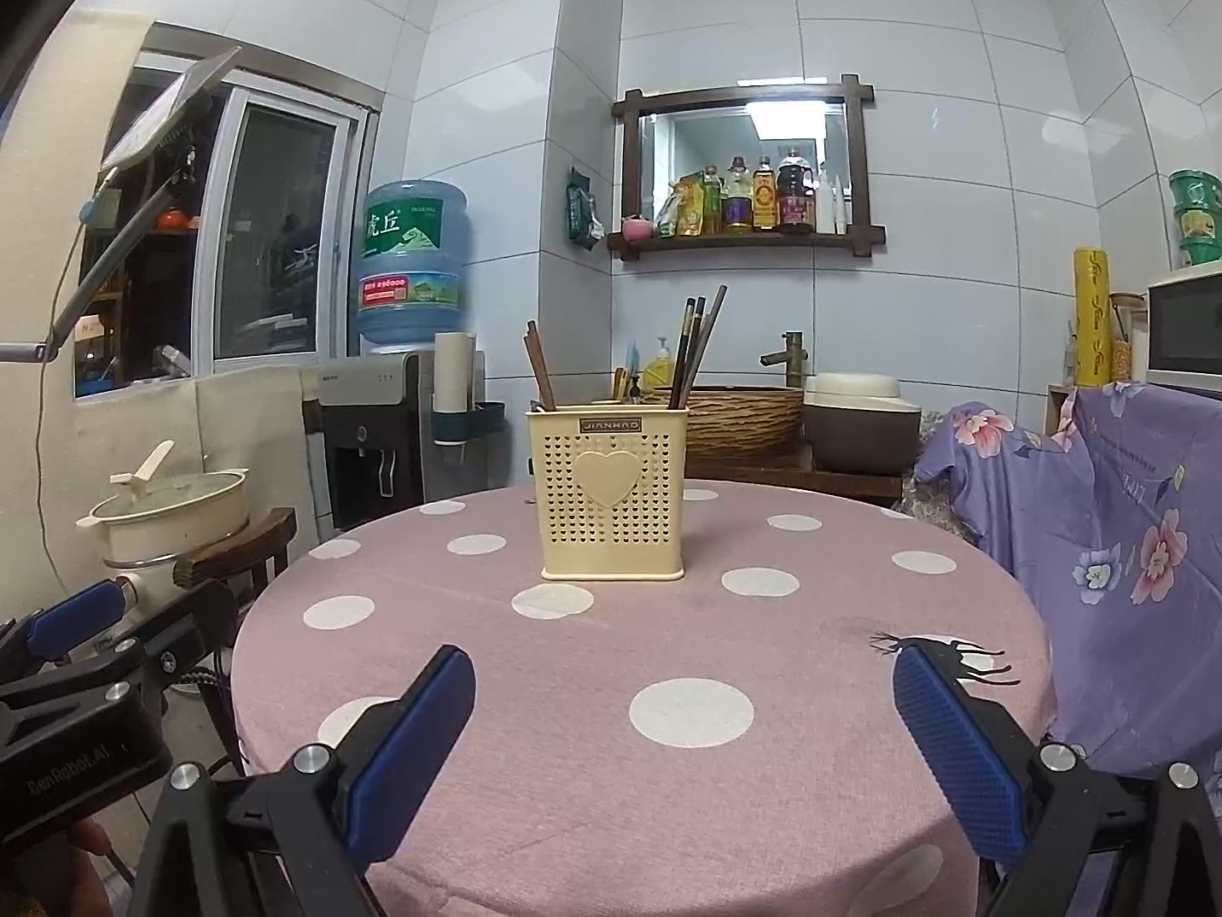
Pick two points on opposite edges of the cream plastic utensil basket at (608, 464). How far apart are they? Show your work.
Real span ~ 13.0 cm
Edge pixels: (536, 490), (682, 492)
Apparent span = sqrt((682 - 536)**2 + (492 - 490)**2) = 146 px
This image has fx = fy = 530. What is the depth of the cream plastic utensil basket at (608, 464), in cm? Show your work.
Distance from the camera = focal length * real span / apparent span = 530 * 13.0 / 146 = 47.2 cm
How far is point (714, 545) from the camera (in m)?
0.574
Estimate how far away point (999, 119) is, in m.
1.021
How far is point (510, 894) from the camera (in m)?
0.155
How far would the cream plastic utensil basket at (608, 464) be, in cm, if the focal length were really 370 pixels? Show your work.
Distance from the camera = focal length * real span / apparent span = 370 * 13.0 / 146 = 32.9 cm
